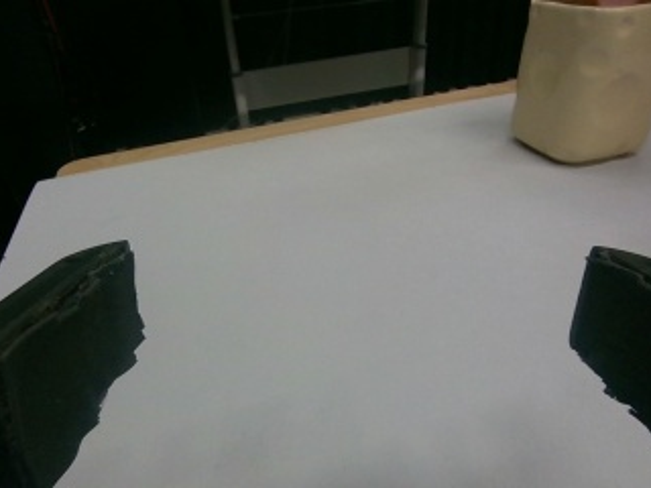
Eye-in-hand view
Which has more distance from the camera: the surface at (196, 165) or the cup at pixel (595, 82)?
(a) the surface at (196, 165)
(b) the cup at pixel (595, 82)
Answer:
a
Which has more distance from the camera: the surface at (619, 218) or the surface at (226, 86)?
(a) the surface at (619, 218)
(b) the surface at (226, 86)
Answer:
b
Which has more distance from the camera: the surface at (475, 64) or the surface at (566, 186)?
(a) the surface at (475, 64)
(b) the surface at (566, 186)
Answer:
a
